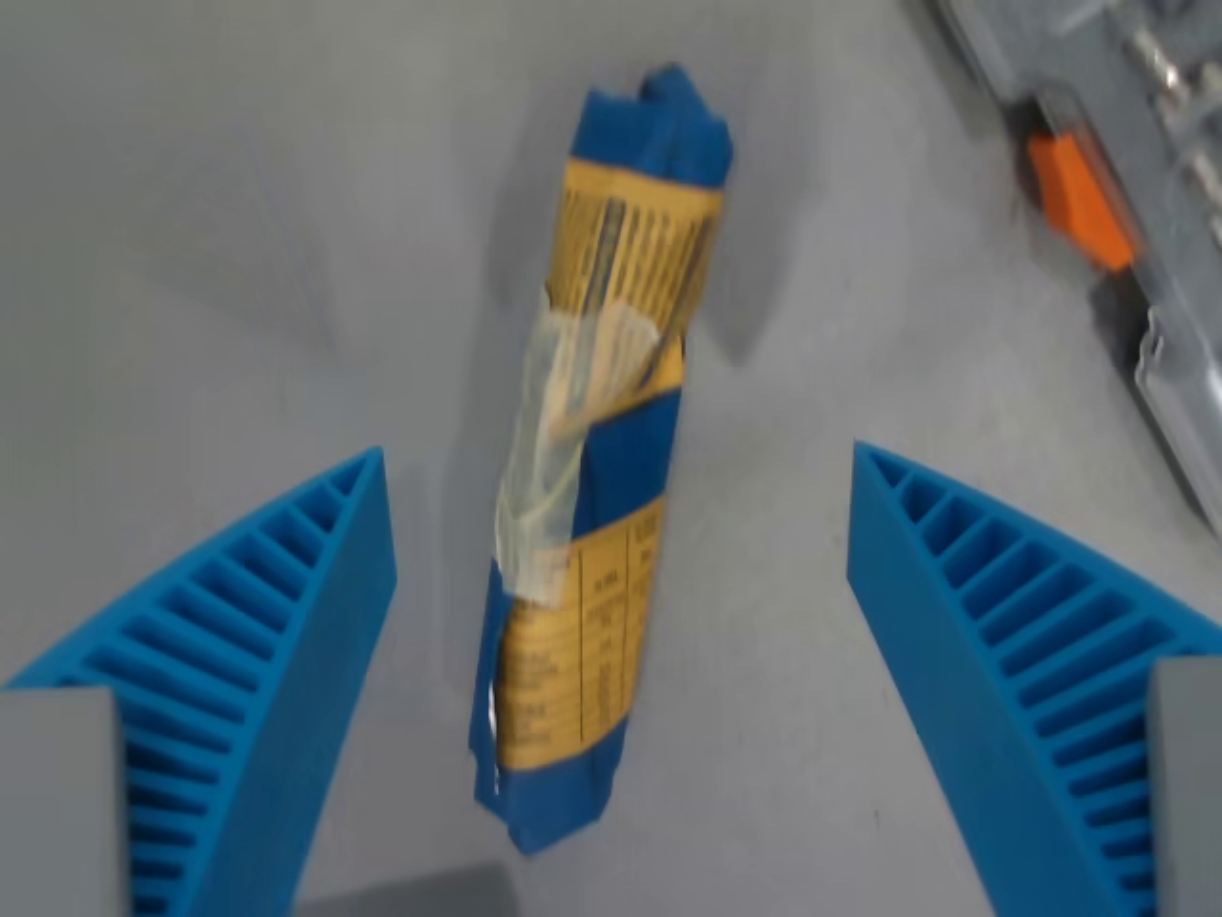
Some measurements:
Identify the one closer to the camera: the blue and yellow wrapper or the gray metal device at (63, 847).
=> The gray metal device
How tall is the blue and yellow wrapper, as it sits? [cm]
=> 3.8 cm
